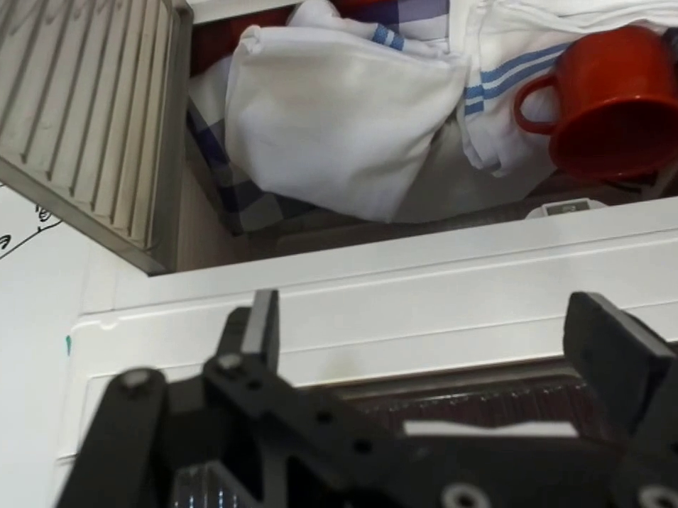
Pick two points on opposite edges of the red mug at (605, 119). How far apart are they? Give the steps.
Real size ~ 10.8 cm
Edges: (576, 41), (628, 179)
Size in the image = sqrt((628 - 576)**2 + (179 - 41)**2) = 147 px
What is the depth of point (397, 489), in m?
0.072
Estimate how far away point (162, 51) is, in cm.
32.1
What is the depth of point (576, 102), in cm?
35.2
